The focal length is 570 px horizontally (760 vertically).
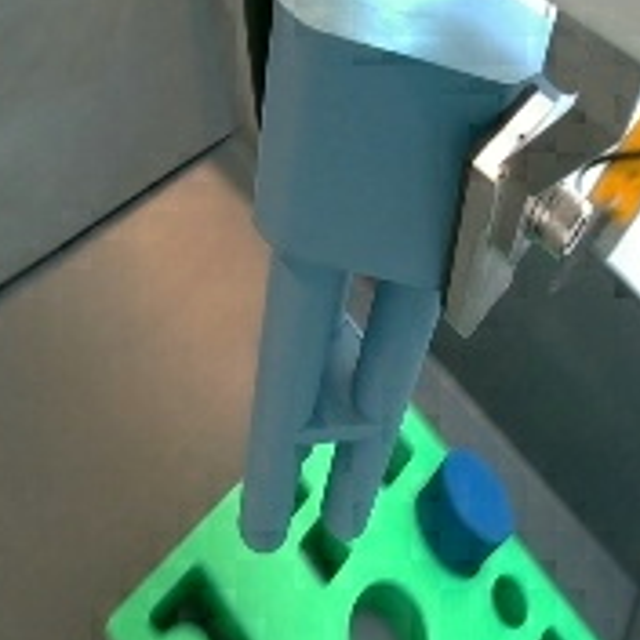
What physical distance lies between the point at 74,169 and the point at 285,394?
38.9 cm

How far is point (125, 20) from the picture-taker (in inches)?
20.04

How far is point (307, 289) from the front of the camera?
0.488 feet

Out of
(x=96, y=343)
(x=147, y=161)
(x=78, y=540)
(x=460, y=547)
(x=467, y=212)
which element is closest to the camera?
(x=467, y=212)

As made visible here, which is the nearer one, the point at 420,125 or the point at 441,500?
the point at 420,125

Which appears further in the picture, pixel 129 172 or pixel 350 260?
pixel 129 172

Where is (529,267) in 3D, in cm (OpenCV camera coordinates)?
(17.0, -3.2, 45.2)

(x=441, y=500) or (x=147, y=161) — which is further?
(x=147, y=161)

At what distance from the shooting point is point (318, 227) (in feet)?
0.444

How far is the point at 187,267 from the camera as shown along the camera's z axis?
505 millimetres

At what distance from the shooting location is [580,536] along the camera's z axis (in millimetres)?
480

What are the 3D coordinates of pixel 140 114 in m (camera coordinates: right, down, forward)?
(-0.164, -0.142, 0.521)

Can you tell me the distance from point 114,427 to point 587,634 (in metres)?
0.356

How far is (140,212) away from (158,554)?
0.235 m

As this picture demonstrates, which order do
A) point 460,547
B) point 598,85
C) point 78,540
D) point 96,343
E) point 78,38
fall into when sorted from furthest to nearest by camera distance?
point 78,38 → point 96,343 → point 78,540 → point 460,547 → point 598,85

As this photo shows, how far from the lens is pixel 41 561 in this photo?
1.239 ft

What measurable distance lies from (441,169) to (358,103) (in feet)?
0.070

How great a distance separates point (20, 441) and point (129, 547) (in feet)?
0.319

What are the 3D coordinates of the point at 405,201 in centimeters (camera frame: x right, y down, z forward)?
(2.0, -2.0, 12.8)

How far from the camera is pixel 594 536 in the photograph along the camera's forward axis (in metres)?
0.482

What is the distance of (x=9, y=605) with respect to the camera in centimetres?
36.3

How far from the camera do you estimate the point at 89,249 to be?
0.489 metres

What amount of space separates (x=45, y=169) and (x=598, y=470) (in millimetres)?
493
